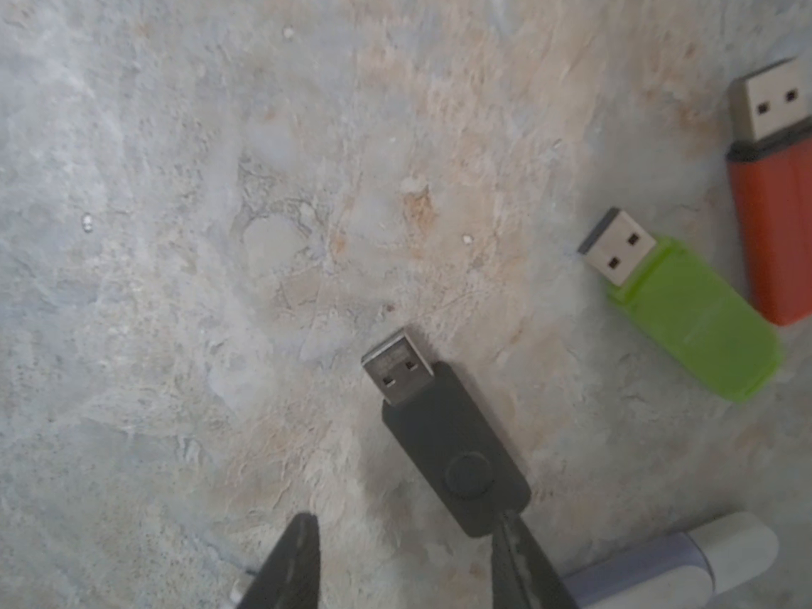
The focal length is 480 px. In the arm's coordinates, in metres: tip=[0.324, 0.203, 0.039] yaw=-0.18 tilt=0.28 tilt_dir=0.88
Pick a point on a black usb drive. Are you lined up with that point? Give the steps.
Black usb drive: pixel (430, 413)
Going straight down, the gripper lands at: (392, 452)
Offset right in the image ≈ 0.008 m
Offset up in the image ≈ 0.014 m
Image right, in the arm's axes = (cos(yaw), sin(yaw)) = (cos(-0.18), sin(-0.18)) = (0.984, -0.179)
Image up, in the arm's axes = (-sin(yaw), cos(yaw)) = (0.179, 0.984)
Move = offset right · image right + offset up · image up = 0.008 · (0.984, -0.179) + 0.014 · (0.179, 0.984) = (0.010, 0.012) m
Target = tip + move = (0.324, 0.203) + (0.010, 0.012) = (0.334, 0.215) m
Length of the move = √(0.010² + 0.012²) = 0.016 m
Lined up (within 0.02 m)? 0.016 < 0.02, so yes
